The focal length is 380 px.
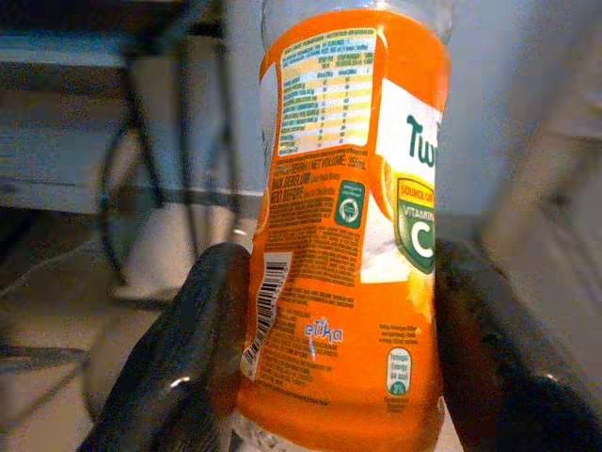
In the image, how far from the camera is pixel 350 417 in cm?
6.8

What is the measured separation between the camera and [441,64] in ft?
0.281

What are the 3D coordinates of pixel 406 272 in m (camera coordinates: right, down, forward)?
(0.020, 0.010, 0.073)

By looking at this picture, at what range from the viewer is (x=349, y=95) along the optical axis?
0.076 m

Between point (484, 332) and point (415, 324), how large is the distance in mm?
12

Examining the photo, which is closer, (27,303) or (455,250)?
(455,250)

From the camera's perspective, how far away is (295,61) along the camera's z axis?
0.082 meters

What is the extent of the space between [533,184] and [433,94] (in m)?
0.870

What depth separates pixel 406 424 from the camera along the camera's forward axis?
6.9 centimetres

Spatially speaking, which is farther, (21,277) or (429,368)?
(21,277)

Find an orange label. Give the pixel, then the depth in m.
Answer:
(348, 188), 0.073 m

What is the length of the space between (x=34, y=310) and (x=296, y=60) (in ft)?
3.433

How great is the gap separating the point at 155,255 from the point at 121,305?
0.449ft

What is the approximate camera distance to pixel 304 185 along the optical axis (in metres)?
0.078

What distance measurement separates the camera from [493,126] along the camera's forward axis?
85.6 cm

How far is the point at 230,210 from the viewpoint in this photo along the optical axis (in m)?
1.045

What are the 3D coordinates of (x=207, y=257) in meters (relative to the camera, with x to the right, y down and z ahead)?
(-0.020, 0.008, 0.083)
